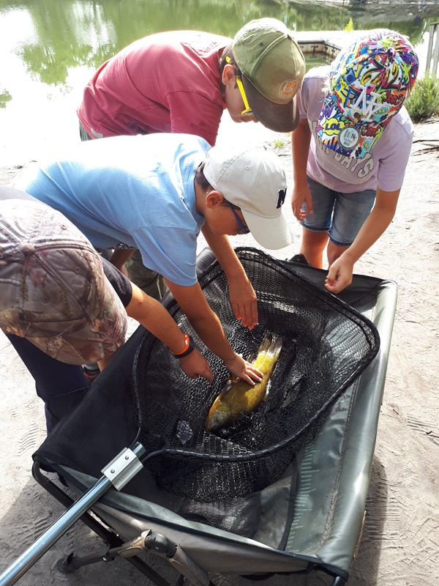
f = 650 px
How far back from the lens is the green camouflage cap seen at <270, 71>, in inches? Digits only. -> 53.7
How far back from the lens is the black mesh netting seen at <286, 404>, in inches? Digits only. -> 58.2
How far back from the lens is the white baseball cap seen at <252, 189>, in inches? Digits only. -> 46.4
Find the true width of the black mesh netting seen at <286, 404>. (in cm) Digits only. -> 56.2
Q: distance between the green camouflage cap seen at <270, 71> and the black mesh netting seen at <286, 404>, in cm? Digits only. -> 73.3
